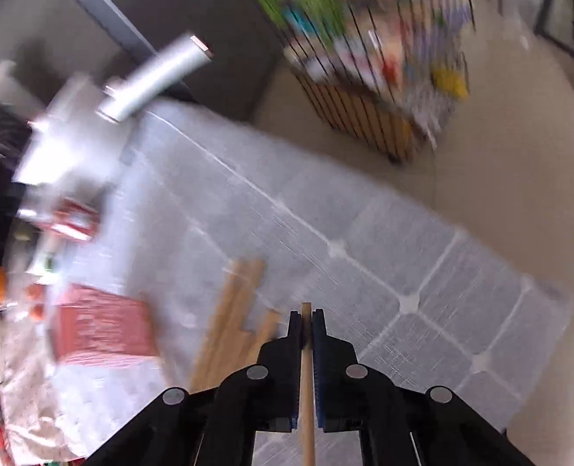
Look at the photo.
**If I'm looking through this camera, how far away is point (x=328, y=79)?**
Point (x=328, y=79) has a depth from the camera of 44.2 cm.

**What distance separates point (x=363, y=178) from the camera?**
Seen from the camera, point (x=363, y=178) lies at a depth of 23.0 cm.

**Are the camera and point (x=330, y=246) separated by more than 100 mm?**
Yes

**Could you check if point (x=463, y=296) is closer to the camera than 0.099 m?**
No

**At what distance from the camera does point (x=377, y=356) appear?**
Point (x=377, y=356) is at a depth of 16.3 cm.

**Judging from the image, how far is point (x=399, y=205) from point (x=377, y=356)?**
As the crow flies, point (x=399, y=205) to point (x=377, y=356) is 11.8 cm.

